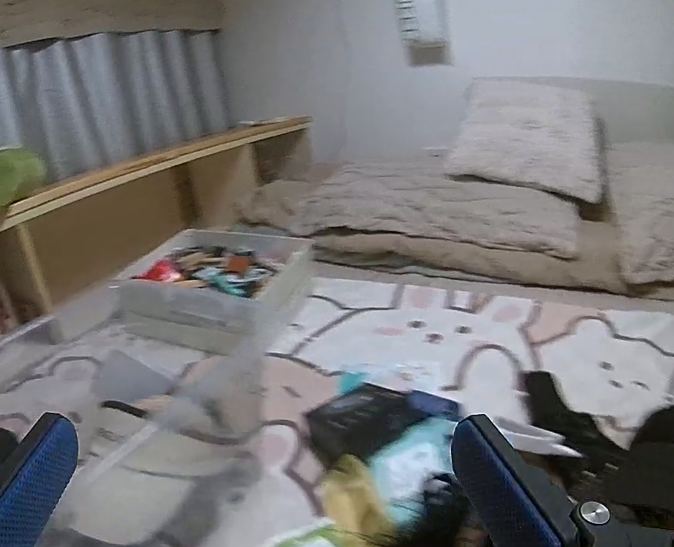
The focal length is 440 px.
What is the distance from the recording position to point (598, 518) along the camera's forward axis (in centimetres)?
6.8

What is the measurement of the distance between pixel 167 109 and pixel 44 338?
105.0cm

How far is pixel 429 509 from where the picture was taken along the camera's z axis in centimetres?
35.0

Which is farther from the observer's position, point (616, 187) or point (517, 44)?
point (517, 44)

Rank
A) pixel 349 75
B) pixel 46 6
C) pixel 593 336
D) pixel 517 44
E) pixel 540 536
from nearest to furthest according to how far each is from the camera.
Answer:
1. pixel 540 536
2. pixel 593 336
3. pixel 46 6
4. pixel 517 44
5. pixel 349 75

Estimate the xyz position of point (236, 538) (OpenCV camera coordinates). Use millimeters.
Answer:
(-96, 277, 397)

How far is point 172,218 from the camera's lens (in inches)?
50.60

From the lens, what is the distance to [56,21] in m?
0.862

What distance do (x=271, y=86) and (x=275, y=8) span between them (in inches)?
11.27

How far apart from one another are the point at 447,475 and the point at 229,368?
222mm

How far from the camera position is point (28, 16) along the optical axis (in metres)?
0.784

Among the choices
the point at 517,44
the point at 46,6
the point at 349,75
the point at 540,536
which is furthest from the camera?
the point at 349,75

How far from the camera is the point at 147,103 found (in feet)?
3.970

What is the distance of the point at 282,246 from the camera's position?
2.978 feet

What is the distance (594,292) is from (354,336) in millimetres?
504

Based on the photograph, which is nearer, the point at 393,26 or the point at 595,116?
the point at 595,116

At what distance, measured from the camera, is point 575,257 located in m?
0.828

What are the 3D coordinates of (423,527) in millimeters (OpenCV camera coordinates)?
(83, 217, 337)

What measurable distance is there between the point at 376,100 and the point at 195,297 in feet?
3.445

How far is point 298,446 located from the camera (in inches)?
21.08

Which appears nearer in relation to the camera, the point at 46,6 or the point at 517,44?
the point at 46,6

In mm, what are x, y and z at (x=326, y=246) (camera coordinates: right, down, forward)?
(-25, -62, 1038)

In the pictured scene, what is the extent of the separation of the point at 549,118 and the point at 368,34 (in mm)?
617
